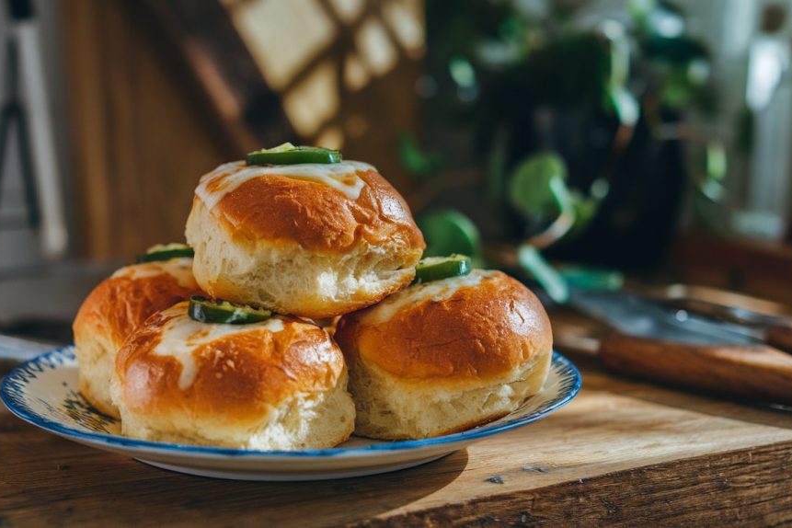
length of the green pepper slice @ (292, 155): 4 cm
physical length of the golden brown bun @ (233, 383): 8 cm
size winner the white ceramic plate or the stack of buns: the white ceramic plate
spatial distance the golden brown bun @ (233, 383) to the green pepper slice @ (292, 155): 10 cm
